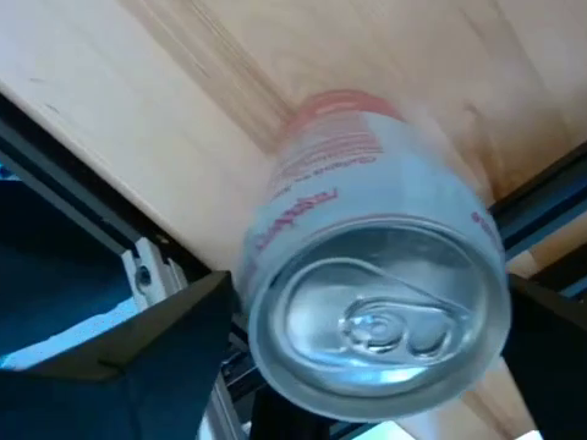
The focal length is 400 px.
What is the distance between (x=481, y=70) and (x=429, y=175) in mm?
115

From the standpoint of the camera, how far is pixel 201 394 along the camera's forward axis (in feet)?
0.280

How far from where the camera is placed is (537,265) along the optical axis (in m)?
0.213

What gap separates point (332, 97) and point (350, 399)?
0.126m

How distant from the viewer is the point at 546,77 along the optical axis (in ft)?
0.564

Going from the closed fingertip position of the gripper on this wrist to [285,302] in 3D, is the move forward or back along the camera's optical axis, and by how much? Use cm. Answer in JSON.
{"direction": "back", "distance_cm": 2.2}

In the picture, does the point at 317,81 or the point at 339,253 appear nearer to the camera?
the point at 339,253

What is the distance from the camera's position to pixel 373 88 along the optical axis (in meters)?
0.180

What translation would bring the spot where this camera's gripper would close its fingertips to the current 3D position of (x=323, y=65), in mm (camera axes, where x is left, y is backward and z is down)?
(6, -70, -87)

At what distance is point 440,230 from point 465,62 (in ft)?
0.417

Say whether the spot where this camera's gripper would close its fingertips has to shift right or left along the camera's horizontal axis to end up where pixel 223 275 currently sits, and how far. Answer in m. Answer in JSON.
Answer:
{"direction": "left", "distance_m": 0.037}

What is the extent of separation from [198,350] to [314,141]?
64mm

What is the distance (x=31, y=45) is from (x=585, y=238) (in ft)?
0.945

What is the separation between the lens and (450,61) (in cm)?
17.2

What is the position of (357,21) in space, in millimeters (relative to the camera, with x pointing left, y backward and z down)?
(-28, -168, -85)

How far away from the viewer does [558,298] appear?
82 mm

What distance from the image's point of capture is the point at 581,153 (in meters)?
0.179

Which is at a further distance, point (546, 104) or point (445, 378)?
point (546, 104)

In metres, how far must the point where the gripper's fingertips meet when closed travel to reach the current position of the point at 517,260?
0.150

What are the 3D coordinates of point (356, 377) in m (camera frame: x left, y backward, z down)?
(-0.015, -0.093, 0.037)

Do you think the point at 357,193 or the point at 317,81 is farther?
the point at 317,81

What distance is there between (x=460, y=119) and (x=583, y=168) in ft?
0.204

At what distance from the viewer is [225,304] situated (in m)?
0.095

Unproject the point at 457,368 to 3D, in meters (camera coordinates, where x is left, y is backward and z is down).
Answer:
(-0.039, -0.090, 0.035)

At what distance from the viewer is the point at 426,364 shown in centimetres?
9.0
